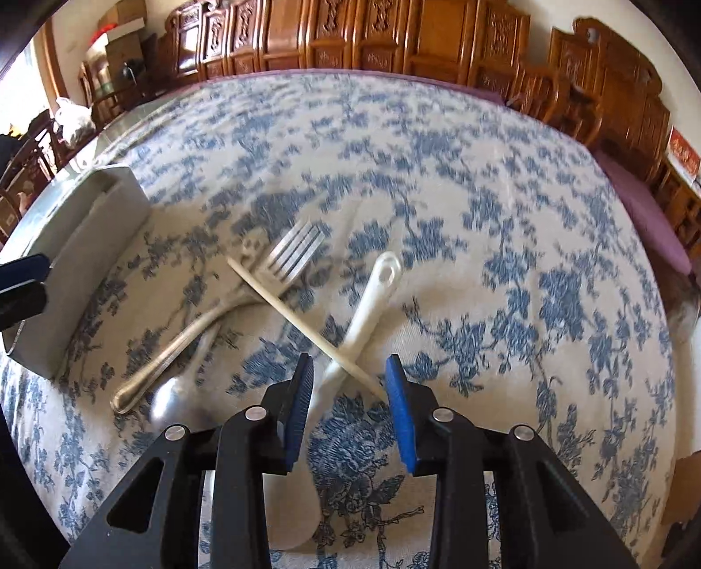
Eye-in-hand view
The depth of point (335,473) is 0.104 m.
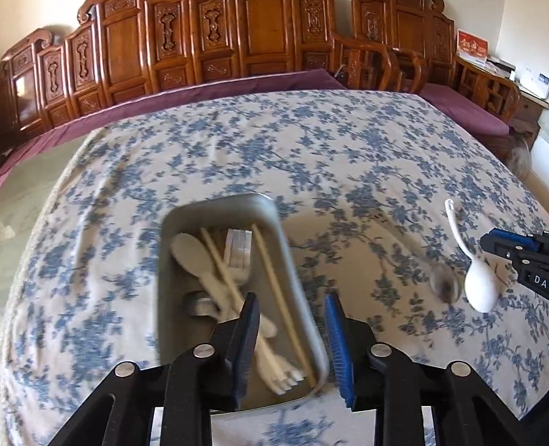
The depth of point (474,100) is 1.074 m.
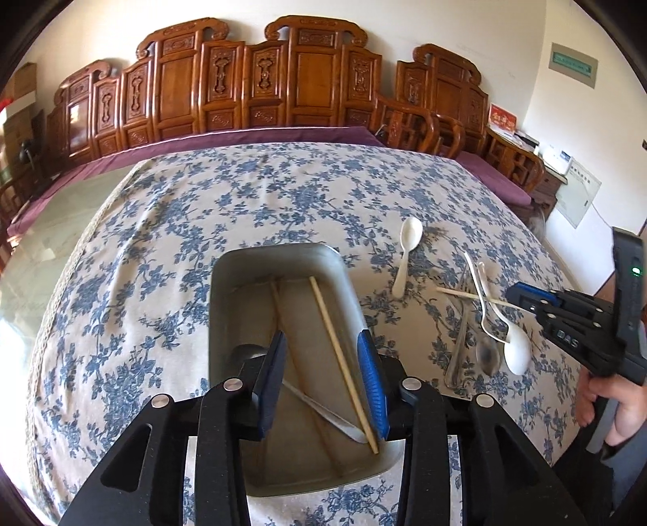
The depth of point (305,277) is 0.277 m.
